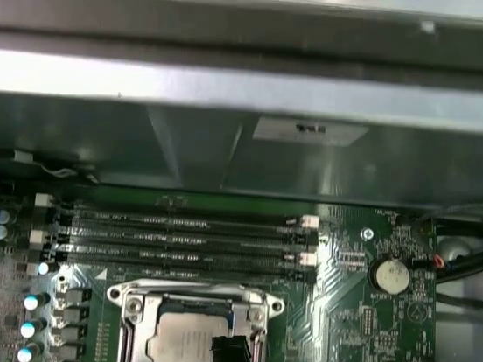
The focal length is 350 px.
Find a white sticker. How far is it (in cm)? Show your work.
Location: (311, 131)
Edges: (256, 127), (361, 136)
Apparent span = √((361 − 256)² + (136 − 127)²) = 105 px
Real span ≈ 3.0 cm
Depth = focal length × real span / apparent span = 350 × 3.0 / 105 = 10.0 cm
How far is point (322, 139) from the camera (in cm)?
10.5
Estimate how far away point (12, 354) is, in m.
0.198
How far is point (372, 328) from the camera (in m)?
0.204
